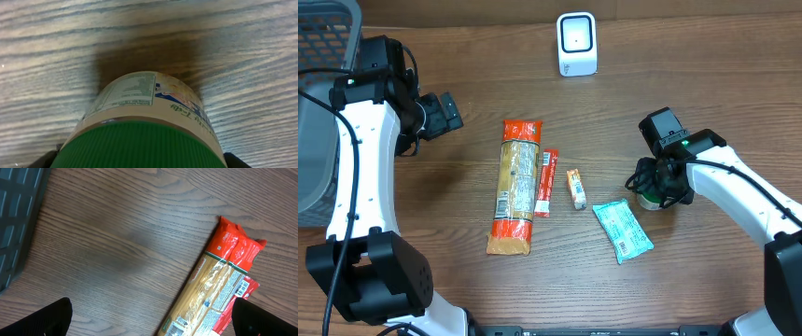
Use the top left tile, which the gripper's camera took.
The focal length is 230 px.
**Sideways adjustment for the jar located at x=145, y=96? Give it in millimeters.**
right: 1

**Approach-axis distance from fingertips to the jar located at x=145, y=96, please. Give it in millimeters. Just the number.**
11

